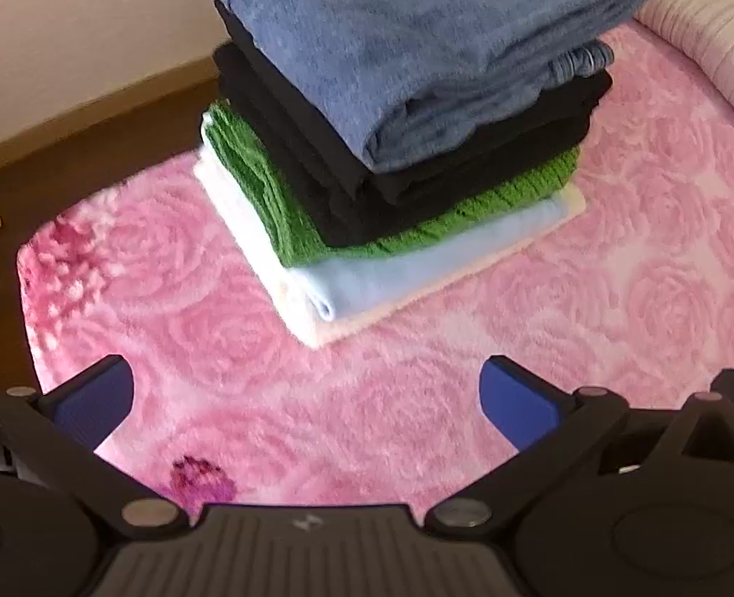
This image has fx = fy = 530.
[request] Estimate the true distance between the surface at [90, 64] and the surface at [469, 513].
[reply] 51.5 inches.
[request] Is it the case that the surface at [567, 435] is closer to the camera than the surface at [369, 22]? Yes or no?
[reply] Yes.
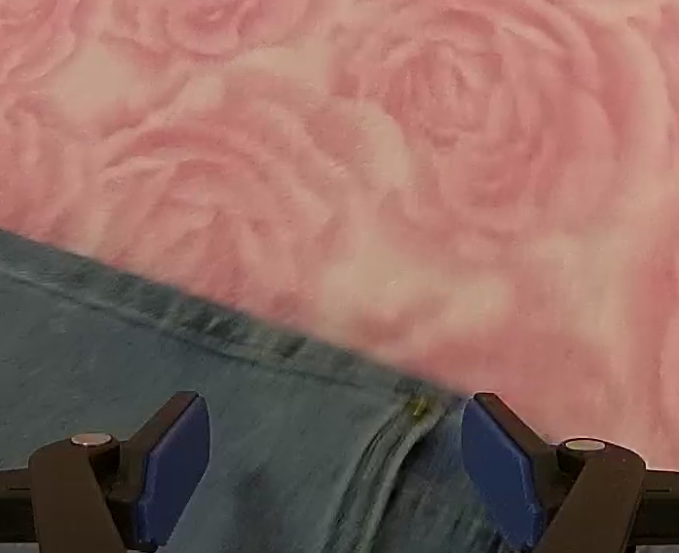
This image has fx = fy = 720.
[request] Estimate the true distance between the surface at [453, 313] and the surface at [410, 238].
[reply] 1.2 inches.
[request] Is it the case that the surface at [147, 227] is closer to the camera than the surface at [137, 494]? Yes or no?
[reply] No.
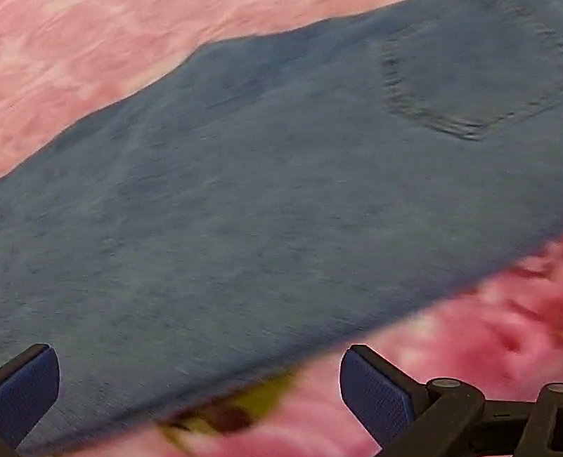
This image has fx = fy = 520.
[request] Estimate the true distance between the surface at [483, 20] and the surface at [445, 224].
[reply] 6.8 inches.
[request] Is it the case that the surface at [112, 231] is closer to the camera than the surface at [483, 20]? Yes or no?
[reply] Yes.
